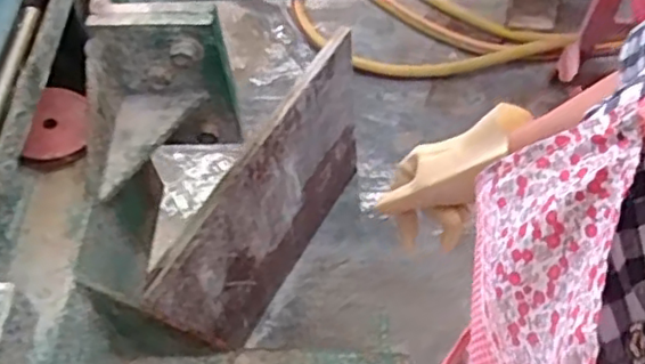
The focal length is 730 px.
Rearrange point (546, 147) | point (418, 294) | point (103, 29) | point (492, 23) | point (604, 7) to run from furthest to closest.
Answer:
point (492, 23)
point (604, 7)
point (418, 294)
point (103, 29)
point (546, 147)

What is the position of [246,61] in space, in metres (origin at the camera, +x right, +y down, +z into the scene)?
(-0.185, -0.295, 1.777)

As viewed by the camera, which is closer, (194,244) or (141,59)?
(141,59)

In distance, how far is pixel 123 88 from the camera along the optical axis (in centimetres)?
83.8

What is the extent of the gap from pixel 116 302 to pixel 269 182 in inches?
15.81

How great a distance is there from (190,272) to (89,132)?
31.2cm

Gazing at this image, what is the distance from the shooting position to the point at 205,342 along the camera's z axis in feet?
2.772

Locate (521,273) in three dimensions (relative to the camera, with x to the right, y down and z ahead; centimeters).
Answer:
(7.4, 3.4, 27.3)

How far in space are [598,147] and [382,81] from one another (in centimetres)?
139.3

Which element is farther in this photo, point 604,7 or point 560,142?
point 604,7

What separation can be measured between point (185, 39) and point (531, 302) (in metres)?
0.573

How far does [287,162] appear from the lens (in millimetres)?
1179

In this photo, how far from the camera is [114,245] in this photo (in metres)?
0.838

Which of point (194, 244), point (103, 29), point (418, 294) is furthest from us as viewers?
point (418, 294)

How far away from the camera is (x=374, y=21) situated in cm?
185.2

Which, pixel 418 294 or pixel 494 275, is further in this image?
pixel 418 294

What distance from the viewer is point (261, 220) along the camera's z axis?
1172 millimetres

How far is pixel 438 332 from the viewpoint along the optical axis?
1329mm

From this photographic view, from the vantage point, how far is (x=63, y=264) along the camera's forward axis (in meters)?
0.738

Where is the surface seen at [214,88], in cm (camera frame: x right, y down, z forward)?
(-12.4, -10.8, 84.5)

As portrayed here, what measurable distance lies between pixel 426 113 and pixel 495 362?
1371 millimetres

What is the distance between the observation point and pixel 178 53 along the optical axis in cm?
77.4

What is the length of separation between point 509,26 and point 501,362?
1504 mm
